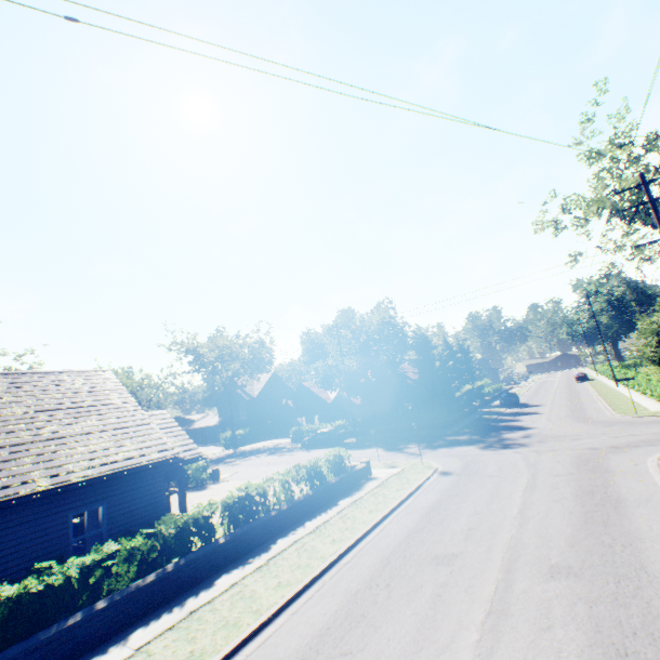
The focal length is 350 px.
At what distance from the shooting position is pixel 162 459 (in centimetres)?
1300

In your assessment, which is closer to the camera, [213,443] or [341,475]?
[341,475]

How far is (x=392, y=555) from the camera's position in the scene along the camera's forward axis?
9958mm

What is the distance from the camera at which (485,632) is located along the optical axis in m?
6.43

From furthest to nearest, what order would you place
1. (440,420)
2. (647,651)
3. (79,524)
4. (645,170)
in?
(440,420) → (645,170) → (79,524) → (647,651)

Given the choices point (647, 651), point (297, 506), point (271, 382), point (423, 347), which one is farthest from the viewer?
point (271, 382)

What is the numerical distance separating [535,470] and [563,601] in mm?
9785

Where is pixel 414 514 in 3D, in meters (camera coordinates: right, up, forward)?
(3.11, -6.81, 12.79)

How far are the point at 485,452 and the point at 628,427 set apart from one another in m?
8.53

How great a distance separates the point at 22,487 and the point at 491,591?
1248cm

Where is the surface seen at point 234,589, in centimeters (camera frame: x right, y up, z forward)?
(-258, -700, 937)

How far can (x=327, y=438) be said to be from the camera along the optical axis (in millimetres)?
34510

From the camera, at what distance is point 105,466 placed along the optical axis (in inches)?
457

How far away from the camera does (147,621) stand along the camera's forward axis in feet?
28.0

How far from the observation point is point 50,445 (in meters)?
11.5

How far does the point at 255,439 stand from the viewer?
54.0 metres

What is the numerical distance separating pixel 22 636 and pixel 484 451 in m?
20.6

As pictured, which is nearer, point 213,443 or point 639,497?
point 639,497

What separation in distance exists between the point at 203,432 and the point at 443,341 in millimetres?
49013

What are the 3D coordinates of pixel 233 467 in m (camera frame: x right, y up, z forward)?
(-8.78, -12.58, 31.43)

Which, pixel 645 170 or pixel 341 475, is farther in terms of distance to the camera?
pixel 645 170

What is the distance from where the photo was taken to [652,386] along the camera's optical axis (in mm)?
26800

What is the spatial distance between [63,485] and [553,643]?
498 inches
